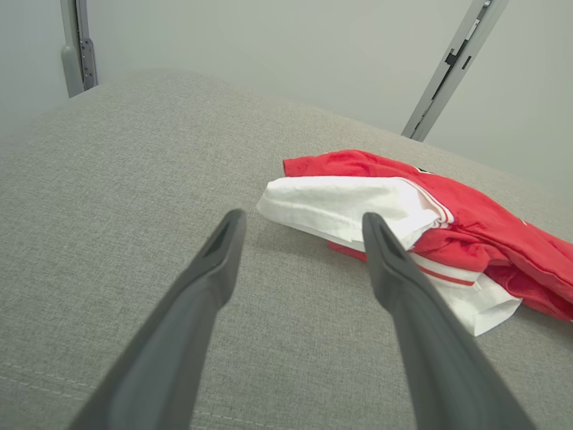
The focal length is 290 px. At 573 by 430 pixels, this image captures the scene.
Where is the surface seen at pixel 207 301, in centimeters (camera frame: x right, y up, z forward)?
(-2.0, -2.2, 7.5)

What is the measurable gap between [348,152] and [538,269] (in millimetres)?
193

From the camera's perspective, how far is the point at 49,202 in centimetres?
22.5

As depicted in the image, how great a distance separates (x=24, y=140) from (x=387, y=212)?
1.124 feet

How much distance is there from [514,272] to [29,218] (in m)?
0.392

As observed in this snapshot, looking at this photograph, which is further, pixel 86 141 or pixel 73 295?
pixel 86 141

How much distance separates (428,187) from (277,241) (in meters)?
0.142

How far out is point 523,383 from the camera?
222 mm

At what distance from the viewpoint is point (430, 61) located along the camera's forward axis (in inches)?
29.87

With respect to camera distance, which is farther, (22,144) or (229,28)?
(229,28)

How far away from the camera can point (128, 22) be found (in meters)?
0.784

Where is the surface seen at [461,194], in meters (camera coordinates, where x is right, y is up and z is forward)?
(0.158, 0.018, 0.257)

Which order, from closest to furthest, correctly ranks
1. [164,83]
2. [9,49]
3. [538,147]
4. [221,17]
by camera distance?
1. [164,83]
2. [9,49]
3. [221,17]
4. [538,147]

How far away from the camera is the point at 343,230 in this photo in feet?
0.721

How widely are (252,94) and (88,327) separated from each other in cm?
40.1

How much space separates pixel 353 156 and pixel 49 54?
0.798 m

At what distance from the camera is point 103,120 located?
1.047 feet

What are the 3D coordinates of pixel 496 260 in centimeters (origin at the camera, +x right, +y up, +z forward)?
(17.3, -3.7, 23.3)

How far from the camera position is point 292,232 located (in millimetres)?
262

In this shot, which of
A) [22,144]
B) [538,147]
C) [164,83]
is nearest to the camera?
[22,144]

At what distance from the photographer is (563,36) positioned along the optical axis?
0.670m

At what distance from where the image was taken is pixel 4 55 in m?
0.552

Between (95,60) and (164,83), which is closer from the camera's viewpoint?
(164,83)
